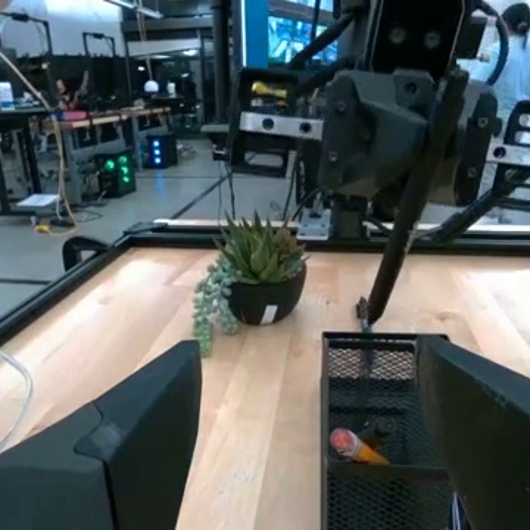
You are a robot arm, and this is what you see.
**Question:** Report the distance the organizer at pixel [384, 498] lies ahead of the fingertips along the gripper's heading. (Unit: mm)
**Answer:** 119

**Question:** Compute the lateral displacement of the organizer at pixel [384, 498] from the center of the fingertips. (Unit: mm)
**Answer:** right by 62

